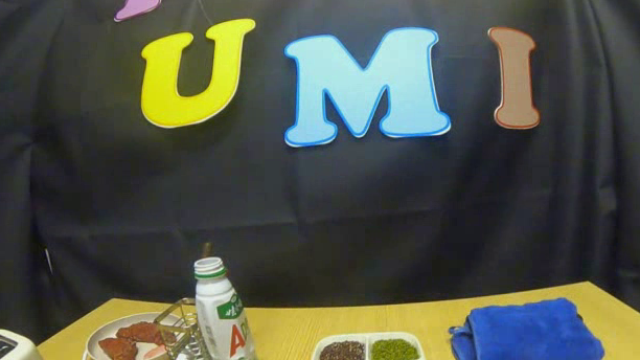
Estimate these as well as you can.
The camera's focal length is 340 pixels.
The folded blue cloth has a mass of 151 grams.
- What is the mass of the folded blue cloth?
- 151 grams
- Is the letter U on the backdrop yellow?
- Yes, the letter U is yellow.
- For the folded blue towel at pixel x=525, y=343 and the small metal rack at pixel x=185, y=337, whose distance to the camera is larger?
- The small metal rack.
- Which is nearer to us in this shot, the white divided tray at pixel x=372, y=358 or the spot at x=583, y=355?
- The spot at x=583, y=355.
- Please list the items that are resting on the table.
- Plate with reddish-brown pieces, metal wire rack, white bottle, divided dish, blue towel
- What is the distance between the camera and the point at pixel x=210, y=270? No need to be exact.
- ~382 mm.
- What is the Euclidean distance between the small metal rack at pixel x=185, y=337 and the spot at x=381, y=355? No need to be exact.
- ~290 mm.
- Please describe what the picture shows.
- The picture shows a wooden table holding several household and food items in front of a black cloth backdrop decorated with large colourful letters.
